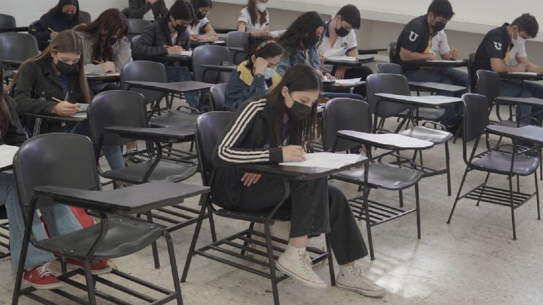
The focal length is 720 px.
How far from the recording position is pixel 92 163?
9.60 feet

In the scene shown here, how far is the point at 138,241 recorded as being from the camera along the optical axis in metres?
2.55

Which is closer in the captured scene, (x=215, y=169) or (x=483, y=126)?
(x=215, y=169)

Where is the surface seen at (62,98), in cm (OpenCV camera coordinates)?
(-116, -30, 400)

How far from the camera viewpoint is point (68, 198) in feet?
7.73

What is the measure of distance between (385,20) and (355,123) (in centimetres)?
536

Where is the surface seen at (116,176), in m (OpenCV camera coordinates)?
(-0.76, 0.12, 3.53)

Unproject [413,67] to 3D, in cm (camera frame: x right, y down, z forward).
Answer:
(131, -79, 671)

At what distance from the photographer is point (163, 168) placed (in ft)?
12.2

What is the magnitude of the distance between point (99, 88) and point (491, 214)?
280 cm

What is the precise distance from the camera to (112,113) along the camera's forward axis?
12.1ft

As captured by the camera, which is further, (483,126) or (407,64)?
(407,64)

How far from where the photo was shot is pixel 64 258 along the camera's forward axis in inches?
122

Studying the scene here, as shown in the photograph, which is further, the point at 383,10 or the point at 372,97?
the point at 383,10

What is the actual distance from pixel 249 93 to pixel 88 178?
1.64 metres

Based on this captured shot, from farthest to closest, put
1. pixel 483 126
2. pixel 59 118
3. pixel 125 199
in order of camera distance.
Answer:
pixel 483 126 > pixel 59 118 > pixel 125 199

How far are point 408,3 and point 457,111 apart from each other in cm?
271

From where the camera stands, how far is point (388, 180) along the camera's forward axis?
3813 mm

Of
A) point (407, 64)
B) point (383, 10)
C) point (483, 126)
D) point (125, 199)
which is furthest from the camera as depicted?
point (383, 10)

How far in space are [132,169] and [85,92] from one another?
695mm

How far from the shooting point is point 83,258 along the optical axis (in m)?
2.41

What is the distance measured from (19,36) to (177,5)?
129cm

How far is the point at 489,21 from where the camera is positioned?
8554 mm
